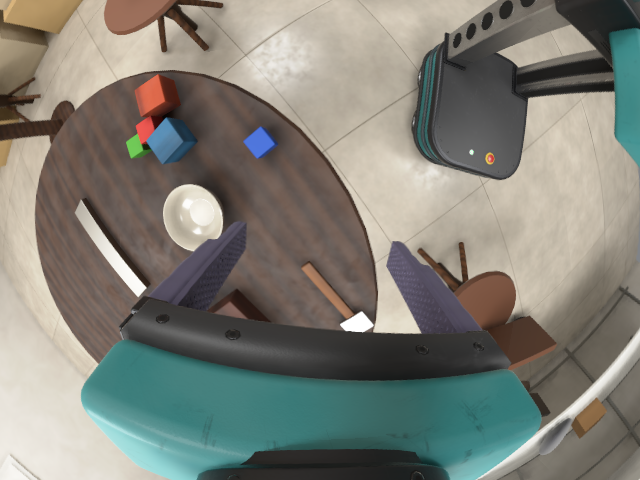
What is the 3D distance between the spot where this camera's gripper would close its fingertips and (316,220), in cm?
18.9

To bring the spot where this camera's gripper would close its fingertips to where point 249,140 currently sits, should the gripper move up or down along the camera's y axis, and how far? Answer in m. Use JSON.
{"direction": "up", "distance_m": 0.140}

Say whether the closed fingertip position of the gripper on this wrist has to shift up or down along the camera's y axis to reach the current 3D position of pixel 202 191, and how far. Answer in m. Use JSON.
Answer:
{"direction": "up", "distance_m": 0.079}

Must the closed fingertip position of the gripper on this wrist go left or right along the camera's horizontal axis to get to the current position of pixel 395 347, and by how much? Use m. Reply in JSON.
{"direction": "right", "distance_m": 0.024}

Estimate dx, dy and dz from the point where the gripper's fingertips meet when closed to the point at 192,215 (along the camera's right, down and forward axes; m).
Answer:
(-0.209, -0.044, 0.173)

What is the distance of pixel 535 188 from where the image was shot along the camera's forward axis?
1.129m

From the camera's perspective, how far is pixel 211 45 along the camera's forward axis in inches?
34.78

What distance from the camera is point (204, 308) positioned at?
0.395ft

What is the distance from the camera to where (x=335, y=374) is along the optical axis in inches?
2.35

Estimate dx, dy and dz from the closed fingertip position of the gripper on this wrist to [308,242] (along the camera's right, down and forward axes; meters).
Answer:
(-0.017, 0.000, 0.199)

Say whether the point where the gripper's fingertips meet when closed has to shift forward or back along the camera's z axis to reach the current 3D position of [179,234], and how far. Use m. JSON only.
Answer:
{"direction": "forward", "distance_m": 0.158}

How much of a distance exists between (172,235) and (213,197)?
0.328 feet

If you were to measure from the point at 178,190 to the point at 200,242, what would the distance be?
0.298 feet

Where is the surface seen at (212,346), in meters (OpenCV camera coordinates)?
(-0.030, 0.029, 0.062)

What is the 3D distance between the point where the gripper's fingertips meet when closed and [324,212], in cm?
18.8

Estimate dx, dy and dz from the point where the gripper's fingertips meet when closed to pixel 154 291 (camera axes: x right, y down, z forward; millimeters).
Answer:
(-72, 19, -114)

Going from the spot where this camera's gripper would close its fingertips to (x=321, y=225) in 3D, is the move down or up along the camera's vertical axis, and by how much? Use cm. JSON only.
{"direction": "up", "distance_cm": 2.7}

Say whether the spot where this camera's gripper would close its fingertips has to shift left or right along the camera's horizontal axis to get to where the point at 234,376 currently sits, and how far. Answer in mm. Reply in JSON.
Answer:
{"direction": "left", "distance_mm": 20}

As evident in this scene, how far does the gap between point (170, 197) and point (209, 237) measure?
9.0 centimetres

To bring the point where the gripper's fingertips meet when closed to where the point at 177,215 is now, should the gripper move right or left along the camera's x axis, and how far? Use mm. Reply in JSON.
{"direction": "left", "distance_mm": 231}
